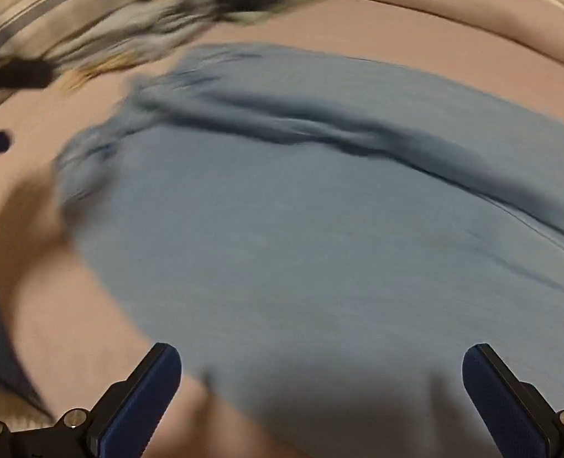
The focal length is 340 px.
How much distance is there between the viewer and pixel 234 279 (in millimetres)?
154

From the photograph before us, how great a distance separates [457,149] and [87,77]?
410 mm

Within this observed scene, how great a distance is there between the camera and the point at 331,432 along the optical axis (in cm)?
10.8

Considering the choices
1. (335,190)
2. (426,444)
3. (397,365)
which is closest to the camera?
(426,444)

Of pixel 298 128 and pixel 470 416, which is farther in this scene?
pixel 298 128

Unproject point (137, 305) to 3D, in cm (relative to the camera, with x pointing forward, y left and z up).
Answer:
(14.8, 6.9, -3.5)

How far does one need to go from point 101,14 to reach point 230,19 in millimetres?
263

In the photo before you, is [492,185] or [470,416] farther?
[492,185]

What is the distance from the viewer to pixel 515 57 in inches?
12.57

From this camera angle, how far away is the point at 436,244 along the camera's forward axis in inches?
6.10

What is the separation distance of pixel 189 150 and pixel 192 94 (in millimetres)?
66

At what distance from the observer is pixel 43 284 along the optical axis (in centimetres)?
16.1

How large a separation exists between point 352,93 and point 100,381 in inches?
9.55

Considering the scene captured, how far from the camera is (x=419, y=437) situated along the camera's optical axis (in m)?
0.10

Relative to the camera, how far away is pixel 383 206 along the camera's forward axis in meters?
0.17

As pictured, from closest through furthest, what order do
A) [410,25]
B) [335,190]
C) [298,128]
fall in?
1. [335,190]
2. [298,128]
3. [410,25]

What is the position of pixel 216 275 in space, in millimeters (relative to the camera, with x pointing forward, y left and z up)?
(155, 31, -21)

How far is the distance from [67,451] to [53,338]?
0.11 meters

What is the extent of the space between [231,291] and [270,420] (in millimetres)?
59

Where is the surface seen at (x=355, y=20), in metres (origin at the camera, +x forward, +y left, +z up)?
(0.381, -0.087, 0.275)

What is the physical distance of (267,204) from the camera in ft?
0.59

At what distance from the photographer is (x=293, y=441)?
10.7 cm

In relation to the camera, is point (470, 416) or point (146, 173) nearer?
point (470, 416)
